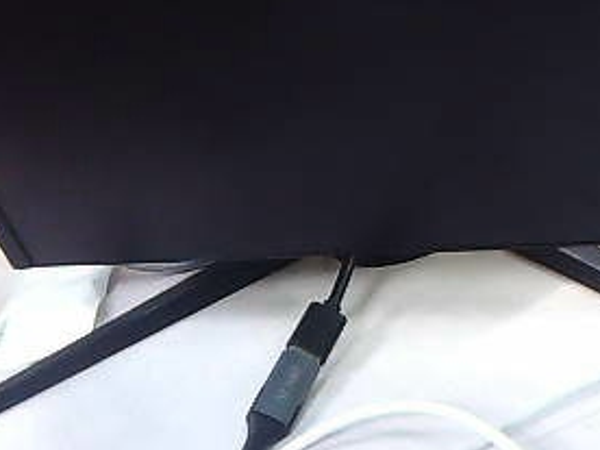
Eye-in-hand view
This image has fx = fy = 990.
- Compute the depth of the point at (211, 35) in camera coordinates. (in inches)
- ~16.6 inches
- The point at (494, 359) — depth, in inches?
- ~17.3 inches
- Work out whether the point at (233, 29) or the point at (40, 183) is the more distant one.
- the point at (40, 183)
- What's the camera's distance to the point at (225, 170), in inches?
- ~18.5 inches
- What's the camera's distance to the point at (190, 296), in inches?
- ~22.1 inches
